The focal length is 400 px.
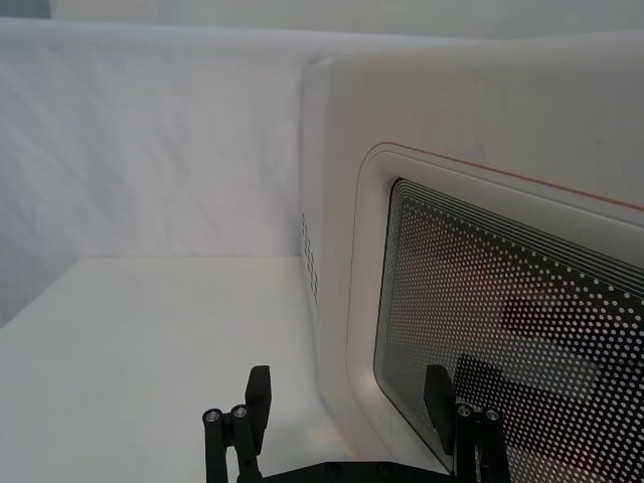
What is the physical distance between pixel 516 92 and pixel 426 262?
0.086 metres

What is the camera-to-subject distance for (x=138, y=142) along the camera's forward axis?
19.65 inches

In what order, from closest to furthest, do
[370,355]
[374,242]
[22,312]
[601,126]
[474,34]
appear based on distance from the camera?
[601,126]
[374,242]
[370,355]
[22,312]
[474,34]

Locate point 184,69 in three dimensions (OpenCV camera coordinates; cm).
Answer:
(-16.7, -20.4, 47.0)

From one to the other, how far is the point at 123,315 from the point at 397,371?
33.9 cm

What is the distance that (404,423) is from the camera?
0.220 meters

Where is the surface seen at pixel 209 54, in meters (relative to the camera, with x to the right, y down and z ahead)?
(-0.136, -0.220, 0.466)

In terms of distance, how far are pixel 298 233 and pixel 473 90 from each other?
449 millimetres

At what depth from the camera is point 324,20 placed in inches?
22.37

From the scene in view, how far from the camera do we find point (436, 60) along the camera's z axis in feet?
0.500

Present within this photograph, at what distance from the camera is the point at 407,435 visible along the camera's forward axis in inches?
8.42

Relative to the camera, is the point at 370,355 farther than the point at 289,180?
No

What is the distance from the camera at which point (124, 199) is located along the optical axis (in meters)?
0.528

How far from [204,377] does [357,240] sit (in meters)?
0.225

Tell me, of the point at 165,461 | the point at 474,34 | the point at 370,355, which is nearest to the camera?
the point at 370,355

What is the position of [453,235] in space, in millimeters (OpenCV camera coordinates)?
(53, -2, 165)

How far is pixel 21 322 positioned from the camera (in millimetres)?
415

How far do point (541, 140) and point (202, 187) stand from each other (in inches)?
18.80

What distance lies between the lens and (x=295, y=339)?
0.416m

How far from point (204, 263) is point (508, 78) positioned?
492mm

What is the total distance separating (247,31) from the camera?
0.463 meters

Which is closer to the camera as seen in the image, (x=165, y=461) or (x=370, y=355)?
(x=370, y=355)
